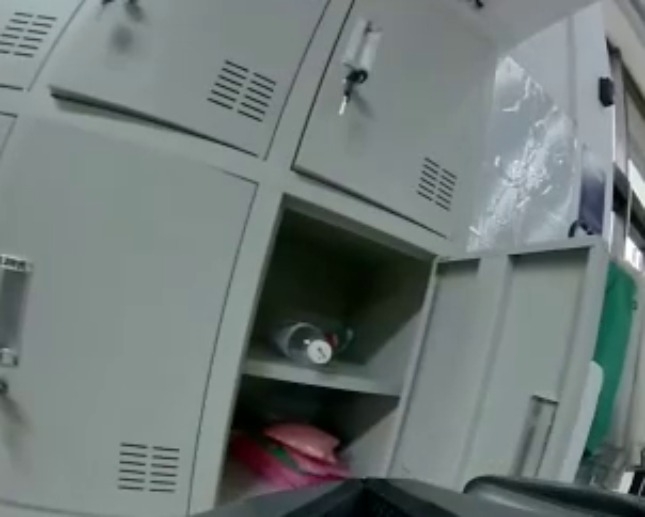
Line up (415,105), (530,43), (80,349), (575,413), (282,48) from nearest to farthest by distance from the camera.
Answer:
(575,413) < (80,349) < (282,48) < (415,105) < (530,43)

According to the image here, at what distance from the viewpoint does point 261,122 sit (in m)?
0.387

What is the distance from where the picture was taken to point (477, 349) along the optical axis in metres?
0.335

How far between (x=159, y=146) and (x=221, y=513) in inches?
14.35

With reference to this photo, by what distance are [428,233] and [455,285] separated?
87 mm

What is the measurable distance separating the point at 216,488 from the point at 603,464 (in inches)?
47.53

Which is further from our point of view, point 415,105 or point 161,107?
point 415,105

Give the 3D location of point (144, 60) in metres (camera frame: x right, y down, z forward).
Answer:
(-0.203, -0.230, 0.332)

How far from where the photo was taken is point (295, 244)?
0.720 metres

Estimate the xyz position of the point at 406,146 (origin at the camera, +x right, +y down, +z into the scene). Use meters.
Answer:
(0.118, -0.164, 0.453)

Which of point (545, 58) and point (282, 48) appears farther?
point (545, 58)

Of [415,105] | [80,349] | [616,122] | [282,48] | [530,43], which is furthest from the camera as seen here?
[616,122]

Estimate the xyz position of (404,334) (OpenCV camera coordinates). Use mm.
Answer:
(148, 135, 556)

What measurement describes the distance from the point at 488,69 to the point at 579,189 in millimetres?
1317

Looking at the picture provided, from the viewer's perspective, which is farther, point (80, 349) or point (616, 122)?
point (616, 122)

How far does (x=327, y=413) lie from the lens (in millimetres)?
742

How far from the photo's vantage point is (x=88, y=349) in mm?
294

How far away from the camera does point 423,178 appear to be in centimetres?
46.3

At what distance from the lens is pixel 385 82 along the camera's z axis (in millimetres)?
446

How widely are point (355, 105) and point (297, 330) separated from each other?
0.331 meters

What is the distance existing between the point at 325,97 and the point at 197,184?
0.196m

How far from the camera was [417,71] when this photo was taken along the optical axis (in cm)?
47.1

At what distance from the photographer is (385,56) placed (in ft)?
1.475
